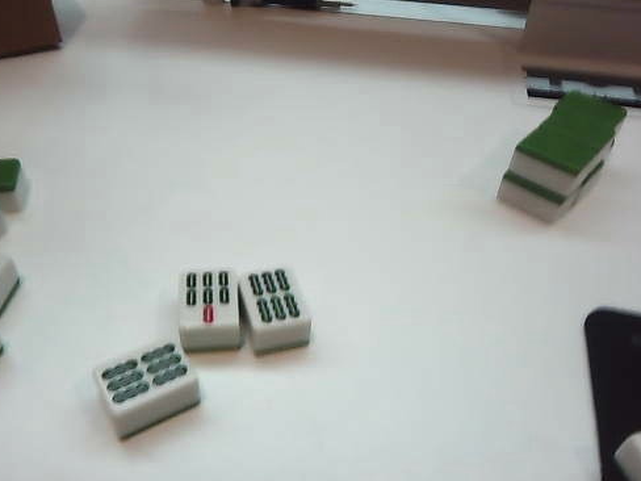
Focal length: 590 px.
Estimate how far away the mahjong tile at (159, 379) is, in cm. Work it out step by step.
Real size: about 4.4 cm
Endpoints: (104, 405), (190, 365)
Apparent size = sqrt((190 - 104)^2 + (405 - 365)^2) = 95 px
Depth = focal length * real size / apparent size = 590 * 4.4 / 95 = 27.3 cm
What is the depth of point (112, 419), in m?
0.287
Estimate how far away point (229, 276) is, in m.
0.348
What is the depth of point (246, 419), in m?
0.305
